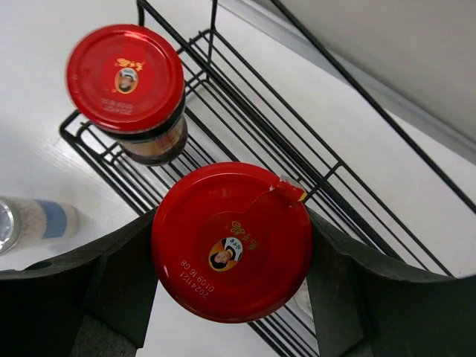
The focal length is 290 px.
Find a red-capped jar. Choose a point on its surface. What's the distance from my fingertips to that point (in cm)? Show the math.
Where the fingertips would meet: at (233, 213), depth: about 14.9 cm
Red-capped jar: at (124, 72), depth: about 16.8 cm
Forward = object depth - fingertip depth = 16.8 - 14.9 = 1.9 cm
Right of the fingertips: about -6.4 cm
Down from the fingertips: about -7.9 cm
Total distance = sqrt(forward^2 + right^2 + down^2) = sqrt(1.9^2 + (-6.4)^2 + (-7.9)^2) = 10.3 cm
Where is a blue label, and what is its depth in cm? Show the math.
Position in the image: (56, 219)
Opposite edges: (49, 201), (56, 237)
Size in pixels = sqrt((56 - 49)^2 + (237 - 201)^2) = 37 px
Physical size: about 4.5 cm
Depth = focal length * physical size / size in pixels = 290 * 4.5 / 37 = 35.3 cm
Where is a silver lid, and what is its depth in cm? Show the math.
Position in the image: (9, 219)
Opposite edges: (10, 203), (10, 248)
Size in pixels = 248 - 203 = 45 px
Physical size: about 4.2 cm
Depth = focal length * physical size / size in pixels = 290 * 4.2 / 45 = 27.1 cm
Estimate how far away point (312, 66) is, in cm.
49.9
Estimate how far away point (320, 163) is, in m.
0.476
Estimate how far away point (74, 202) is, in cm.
40.8
